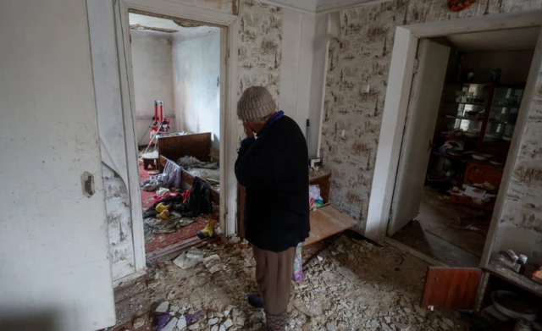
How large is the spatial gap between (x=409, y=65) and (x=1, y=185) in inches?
119

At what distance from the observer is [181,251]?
2.72 m

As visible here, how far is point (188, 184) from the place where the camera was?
162 inches

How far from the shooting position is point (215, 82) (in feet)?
17.7

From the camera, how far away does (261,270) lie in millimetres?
1702

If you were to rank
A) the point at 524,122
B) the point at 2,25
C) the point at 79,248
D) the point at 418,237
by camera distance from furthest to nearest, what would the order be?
the point at 418,237, the point at 524,122, the point at 79,248, the point at 2,25

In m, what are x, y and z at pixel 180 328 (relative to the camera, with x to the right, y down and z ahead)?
(-0.59, 1.07, 1.91)

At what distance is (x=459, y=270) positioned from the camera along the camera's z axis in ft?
6.49

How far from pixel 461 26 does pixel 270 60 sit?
1578 mm

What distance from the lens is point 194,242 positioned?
2865 millimetres

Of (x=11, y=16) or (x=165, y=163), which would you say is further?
(x=165, y=163)

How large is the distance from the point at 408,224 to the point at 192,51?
16.9 ft

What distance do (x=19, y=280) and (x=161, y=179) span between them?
290 centimetres

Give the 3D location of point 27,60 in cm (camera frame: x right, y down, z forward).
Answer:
(-107, -46, 127)

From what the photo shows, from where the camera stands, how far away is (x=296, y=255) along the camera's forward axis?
2301mm

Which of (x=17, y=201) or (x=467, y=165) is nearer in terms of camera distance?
(x=17, y=201)

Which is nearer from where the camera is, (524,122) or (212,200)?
(524,122)

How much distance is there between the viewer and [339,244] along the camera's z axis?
2.95 m

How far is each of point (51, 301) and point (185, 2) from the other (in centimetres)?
211

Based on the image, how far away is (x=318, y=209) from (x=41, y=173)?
219 centimetres

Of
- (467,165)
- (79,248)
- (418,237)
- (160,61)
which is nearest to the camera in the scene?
(79,248)

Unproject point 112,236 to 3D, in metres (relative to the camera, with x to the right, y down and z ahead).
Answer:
(-1.22, 0.55, 2.22)

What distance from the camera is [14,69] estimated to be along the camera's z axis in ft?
4.13
